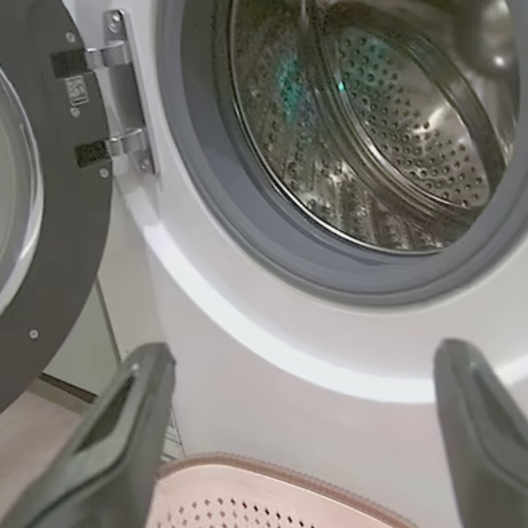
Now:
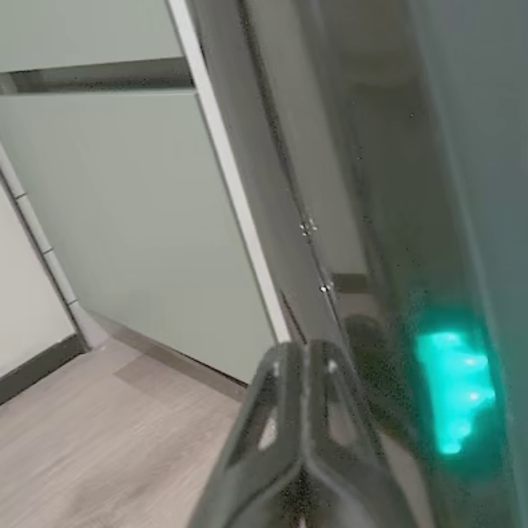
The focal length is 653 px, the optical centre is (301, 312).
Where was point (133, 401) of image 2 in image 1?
out of view
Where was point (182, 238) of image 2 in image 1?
hidden
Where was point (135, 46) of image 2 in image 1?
out of view
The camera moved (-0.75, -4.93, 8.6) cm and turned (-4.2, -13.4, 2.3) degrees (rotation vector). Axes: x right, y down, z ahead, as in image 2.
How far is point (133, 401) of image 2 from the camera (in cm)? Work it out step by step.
In image 1: out of view, so can't triangulate
Depth by eye ≈ 107.3 cm
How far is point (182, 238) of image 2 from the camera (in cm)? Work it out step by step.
In image 1: hidden, so can't triangulate
Depth by eye ≈ 77.5 cm
